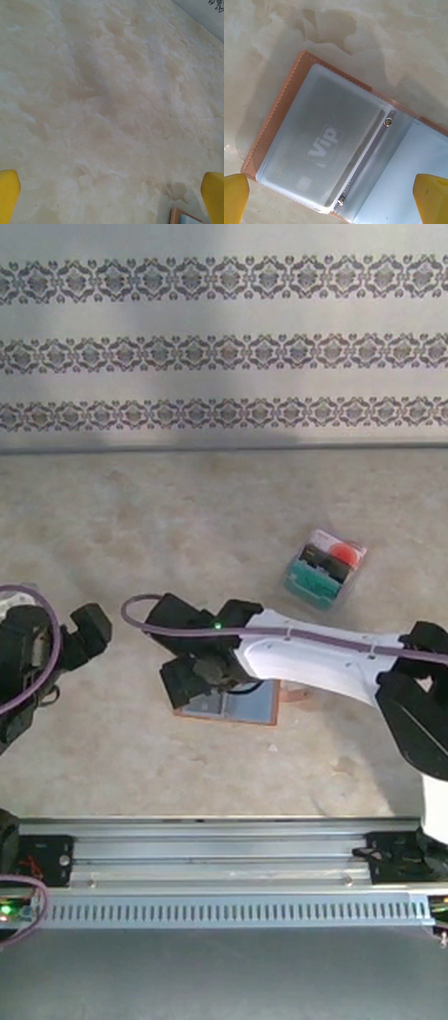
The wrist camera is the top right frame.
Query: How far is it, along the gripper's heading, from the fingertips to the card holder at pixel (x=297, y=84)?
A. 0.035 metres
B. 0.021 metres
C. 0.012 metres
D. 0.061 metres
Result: D
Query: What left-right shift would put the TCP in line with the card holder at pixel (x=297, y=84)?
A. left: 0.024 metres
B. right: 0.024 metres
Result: A
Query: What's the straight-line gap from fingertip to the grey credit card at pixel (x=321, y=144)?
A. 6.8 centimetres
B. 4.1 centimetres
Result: B
